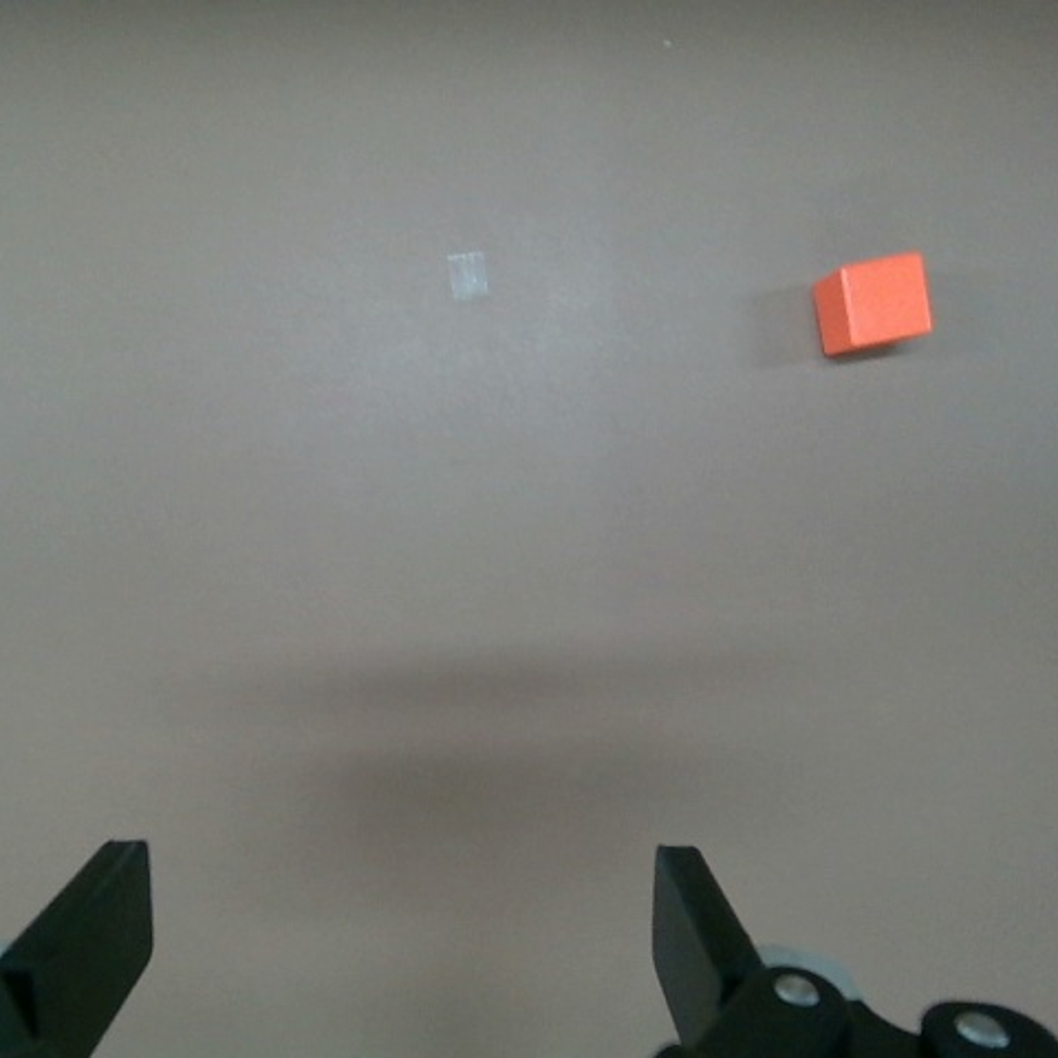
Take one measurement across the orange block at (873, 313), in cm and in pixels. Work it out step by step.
Real size ≈ 5.3 cm
Edge pixels: (863, 260), (880, 347)
Size in pixels = √((880 − 863)² + (347 − 260)²) = 89 px
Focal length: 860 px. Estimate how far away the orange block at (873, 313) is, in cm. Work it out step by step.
Distance = focal length × real size ÷ size in pixels = 860 × 5.3 ÷ 89 = 51.2 cm
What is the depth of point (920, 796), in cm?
58.6
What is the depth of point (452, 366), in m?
0.574
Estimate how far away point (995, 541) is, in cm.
56.8
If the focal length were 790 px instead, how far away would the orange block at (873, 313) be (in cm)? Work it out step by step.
Distance = focal length × real size ÷ size in pixels = 790 × 5.3 ÷ 89 = 47.0 cm
